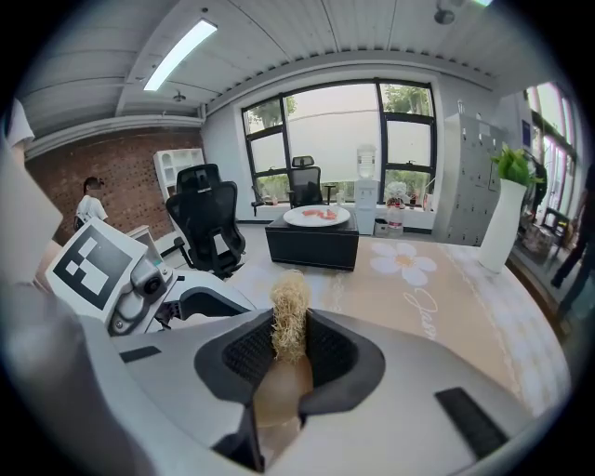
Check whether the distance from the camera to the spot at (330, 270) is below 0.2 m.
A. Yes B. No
B
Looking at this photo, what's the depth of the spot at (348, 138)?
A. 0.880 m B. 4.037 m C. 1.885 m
C
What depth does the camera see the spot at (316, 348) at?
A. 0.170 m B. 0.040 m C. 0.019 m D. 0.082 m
D
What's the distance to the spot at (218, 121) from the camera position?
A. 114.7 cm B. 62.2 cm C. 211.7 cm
C
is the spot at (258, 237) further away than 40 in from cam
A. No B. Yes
B
